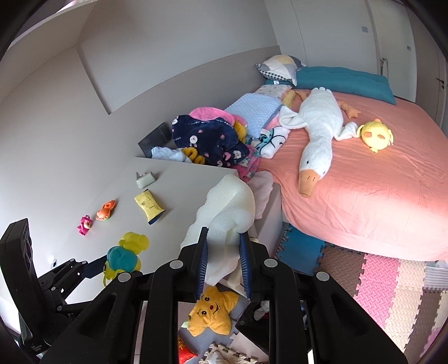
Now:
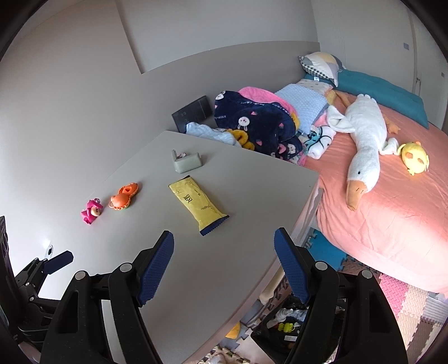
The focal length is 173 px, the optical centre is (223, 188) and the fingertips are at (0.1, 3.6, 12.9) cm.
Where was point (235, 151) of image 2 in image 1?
[179, 166]
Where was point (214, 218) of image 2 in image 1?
[156, 212]
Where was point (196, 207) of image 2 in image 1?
[147, 208]
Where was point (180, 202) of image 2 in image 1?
[141, 208]
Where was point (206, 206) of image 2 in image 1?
[152, 206]
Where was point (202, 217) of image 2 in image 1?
[149, 213]
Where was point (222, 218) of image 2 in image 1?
[162, 212]
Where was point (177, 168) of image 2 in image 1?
[139, 185]
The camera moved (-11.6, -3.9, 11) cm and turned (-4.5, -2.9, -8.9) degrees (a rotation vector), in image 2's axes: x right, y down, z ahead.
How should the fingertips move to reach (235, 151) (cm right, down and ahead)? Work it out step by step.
Match in image 1: (179, 166)
Lens distortion: too large to triangulate
Estimated depth ≈ 36.7 cm
Right of the camera ≈ 2.6 cm
Down from the camera ≈ -8.0 cm
From the fingertips = (right, down, depth) - fingertips = (2.6, -8.0, 36.7) - (0.1, 3.6, 12.9) = (2.5, -11.6, 23.8) cm
Between the fingers? no
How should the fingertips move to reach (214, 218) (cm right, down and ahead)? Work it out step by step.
Match in image 1: (156, 212)
Lens distortion: too large to triangulate
Estimated depth ≈ 24.3 cm
Right of the camera = (x - centre x) · depth / focal length = (214 - 223) · 24.3 / 173 = -1.3 cm
Down from the camera = (y - centre y) · depth / focal length = (218 - 188) · 24.3 / 173 = 4.2 cm
From the fingertips = (right, down, depth) - fingertips = (-1.3, 4.2, 24.3) - (0.1, 3.6, 12.9) = (-1.4, 0.6, 11.4) cm
Between the fingers? no
